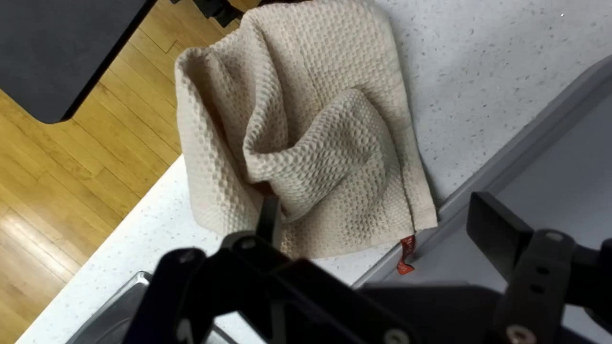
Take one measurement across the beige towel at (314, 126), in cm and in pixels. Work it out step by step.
True span ~ 17.1 cm
Edges: (184, 158), (407, 104)
Apparent span = sqrt((407 - 184)**2 + (158 - 104)**2) = 229 px
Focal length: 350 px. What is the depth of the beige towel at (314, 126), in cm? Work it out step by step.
Depth = focal length * true span / apparent span = 350 * 17.1 / 229 = 26.1 cm
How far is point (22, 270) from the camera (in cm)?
143.8
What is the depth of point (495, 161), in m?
0.267
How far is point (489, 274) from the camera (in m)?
0.298
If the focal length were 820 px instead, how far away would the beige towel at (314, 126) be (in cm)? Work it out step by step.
Depth = focal length * true span / apparent span = 820 * 17.1 / 229 = 61.2 cm
